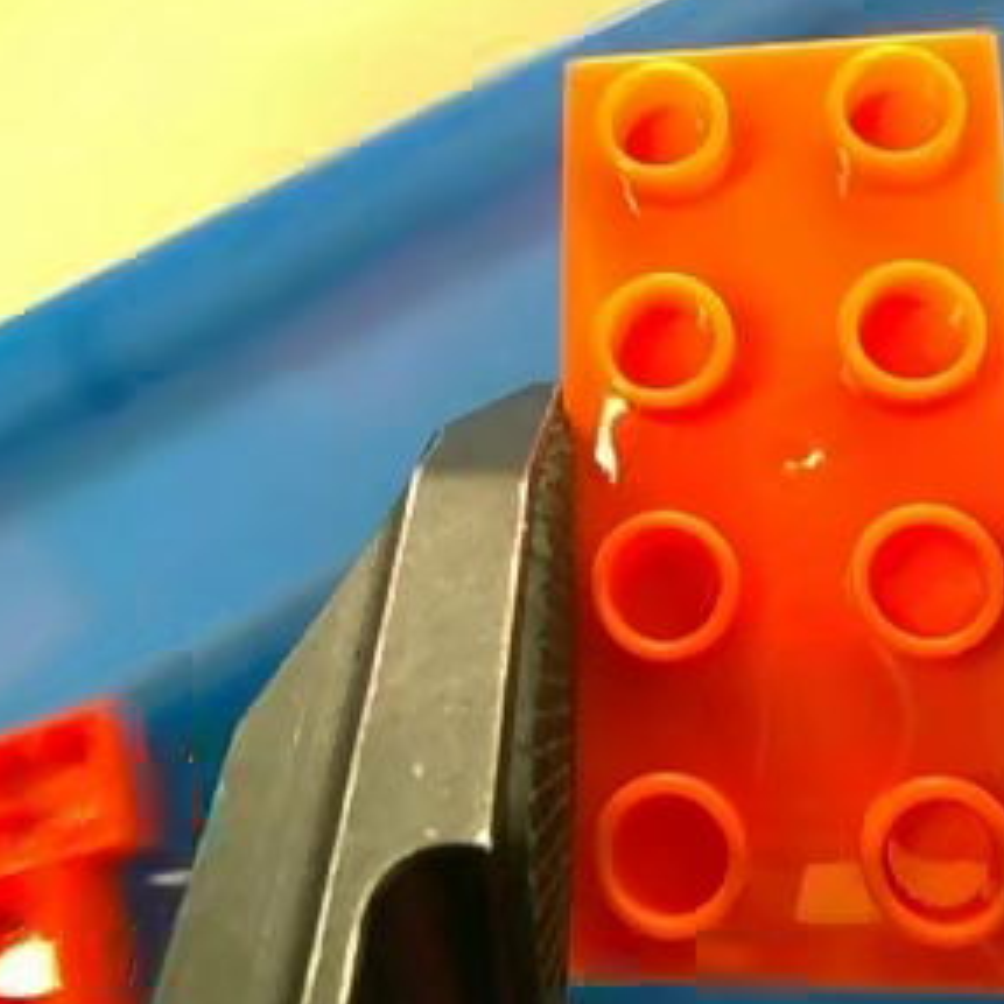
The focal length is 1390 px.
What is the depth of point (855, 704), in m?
0.082
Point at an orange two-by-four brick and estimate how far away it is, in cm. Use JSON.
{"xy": [799, 526], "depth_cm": 8.6}
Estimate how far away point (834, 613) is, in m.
0.084
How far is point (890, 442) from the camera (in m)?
0.087
